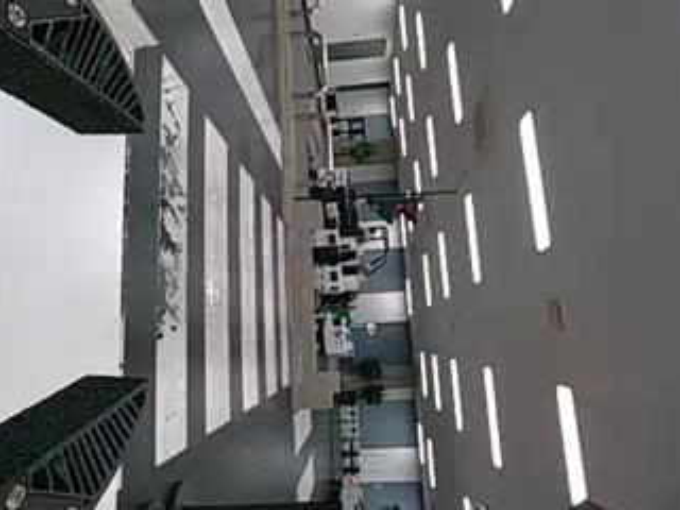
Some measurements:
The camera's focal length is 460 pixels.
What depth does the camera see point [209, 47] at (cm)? It's about 351.7 cm away.
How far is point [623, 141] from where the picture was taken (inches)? 112.8 in or so.
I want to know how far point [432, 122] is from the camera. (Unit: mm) Roughly 8870 mm from the viewpoint.
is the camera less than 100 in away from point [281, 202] No
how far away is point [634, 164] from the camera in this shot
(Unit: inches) I'd estimate 109.5 in.
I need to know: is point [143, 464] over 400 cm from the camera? No
